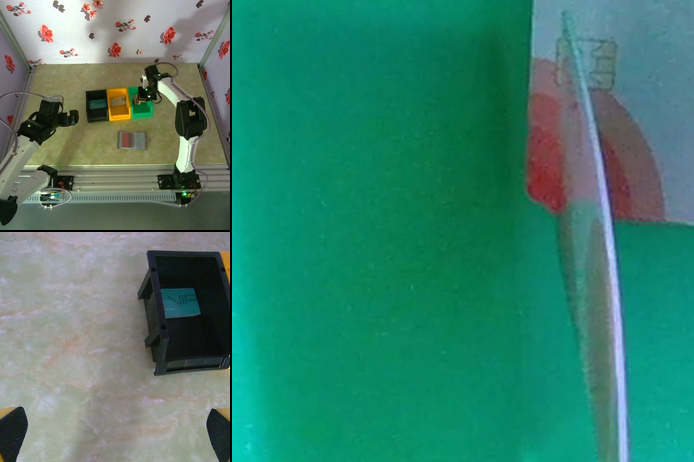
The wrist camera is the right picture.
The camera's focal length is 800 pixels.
### Work out how far the point at <473, 1> is from the camera's viewpoint. Use centimetres.
14 centimeters.

### How far does the camera sit from the green bin @ <353, 341>? Use centimetres.
12 centimeters.

### Of the point at <689, 214> and the point at <309, 354>, which sits deeper in the scene?
The point at <689, 214>.

### What is the depth value of the point at <286, 300>? Use centimetres.
11 centimeters.

### How far does the camera sit from the point at <241, 37>? Use centimetres.
10 centimeters.

